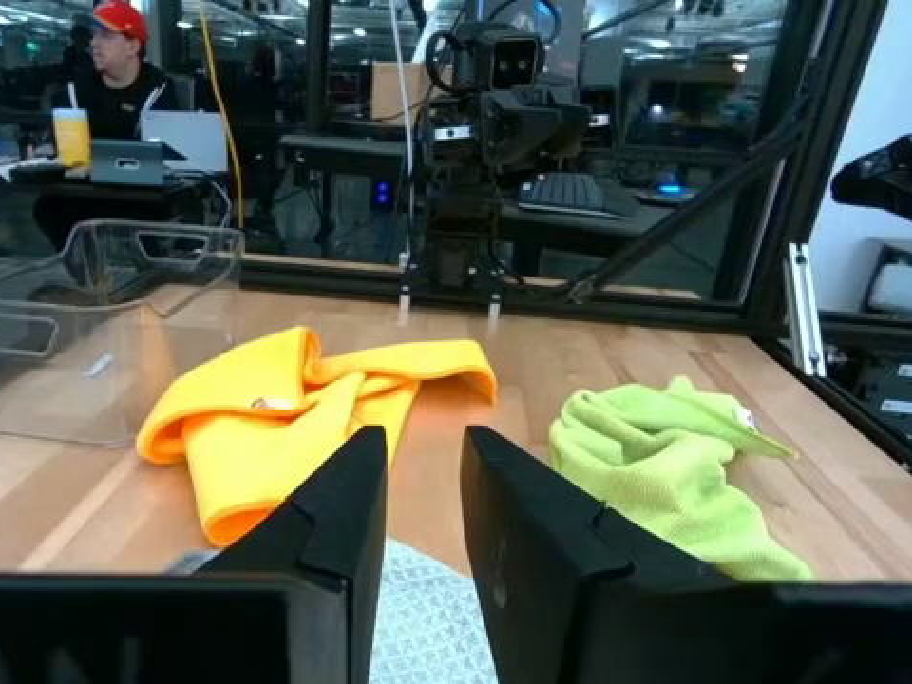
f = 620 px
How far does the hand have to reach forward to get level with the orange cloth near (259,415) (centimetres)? Estimated 27.9 centimetres.
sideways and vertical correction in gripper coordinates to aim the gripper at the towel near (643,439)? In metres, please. To line the gripper up with the towel near (643,439) in its own frame, it should move 0.173 metres to the right and 0.145 metres down.
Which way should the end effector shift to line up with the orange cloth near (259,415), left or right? The orange cloth near (259,415)? left.
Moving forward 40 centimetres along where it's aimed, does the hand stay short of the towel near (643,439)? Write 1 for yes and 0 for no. 0
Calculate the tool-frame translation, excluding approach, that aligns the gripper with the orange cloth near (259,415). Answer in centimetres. It's 8.7 centimetres to the left and 13.0 centimetres down in the gripper's frame.
